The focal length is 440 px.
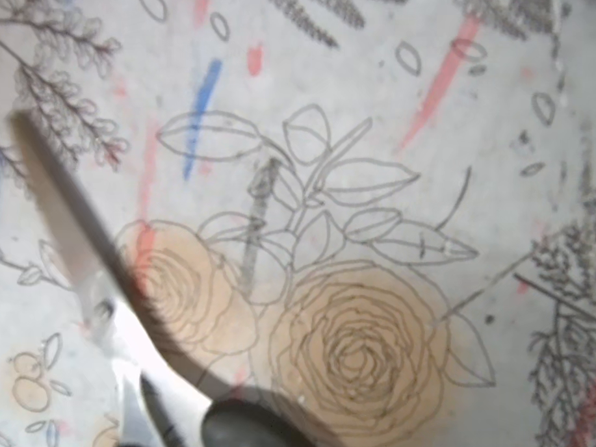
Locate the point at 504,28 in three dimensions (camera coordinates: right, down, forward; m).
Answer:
(0.035, -0.031, 0.075)

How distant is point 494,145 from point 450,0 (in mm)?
24

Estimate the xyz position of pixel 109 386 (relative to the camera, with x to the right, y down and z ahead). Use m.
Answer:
(-0.041, 0.034, 0.099)

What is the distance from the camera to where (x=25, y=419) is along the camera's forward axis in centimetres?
10.5

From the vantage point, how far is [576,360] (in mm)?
76

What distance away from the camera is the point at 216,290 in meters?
0.09

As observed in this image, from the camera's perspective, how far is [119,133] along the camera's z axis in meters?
0.09

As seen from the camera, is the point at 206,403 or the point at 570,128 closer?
the point at 570,128

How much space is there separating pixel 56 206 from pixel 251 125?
44mm

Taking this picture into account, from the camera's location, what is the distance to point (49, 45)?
0.306ft

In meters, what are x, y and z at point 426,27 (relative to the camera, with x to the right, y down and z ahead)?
(0.023, -0.031, 0.078)

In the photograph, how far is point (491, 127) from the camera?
0.08 metres

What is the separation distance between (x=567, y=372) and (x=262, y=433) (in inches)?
2.46

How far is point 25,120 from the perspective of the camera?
9.6cm

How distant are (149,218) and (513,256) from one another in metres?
0.07

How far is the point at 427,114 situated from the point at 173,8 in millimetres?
49

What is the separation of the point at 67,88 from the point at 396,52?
6.3 centimetres

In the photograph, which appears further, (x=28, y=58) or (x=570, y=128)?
(x=28, y=58)

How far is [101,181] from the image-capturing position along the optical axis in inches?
3.70

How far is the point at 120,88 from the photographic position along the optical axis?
9.1cm
